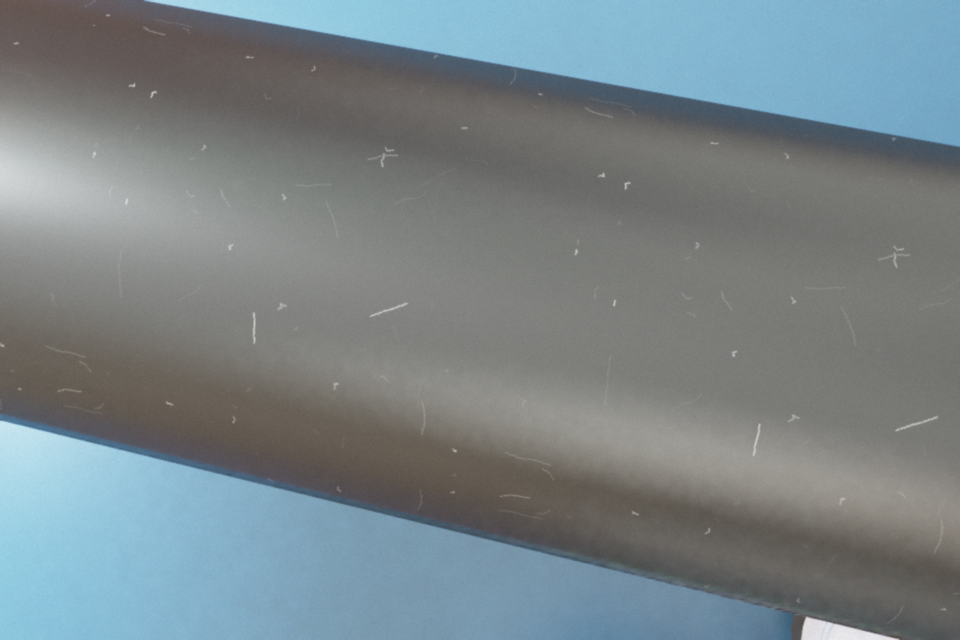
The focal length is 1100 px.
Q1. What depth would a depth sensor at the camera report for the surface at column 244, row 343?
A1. 0.130 m

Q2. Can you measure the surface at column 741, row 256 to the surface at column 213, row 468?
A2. 0.078 m

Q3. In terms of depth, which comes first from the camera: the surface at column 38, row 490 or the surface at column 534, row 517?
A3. the surface at column 534, row 517

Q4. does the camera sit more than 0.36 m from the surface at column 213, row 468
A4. no

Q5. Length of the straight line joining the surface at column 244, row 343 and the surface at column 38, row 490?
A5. 0.350 m

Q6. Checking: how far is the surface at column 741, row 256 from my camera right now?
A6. 0.121 m

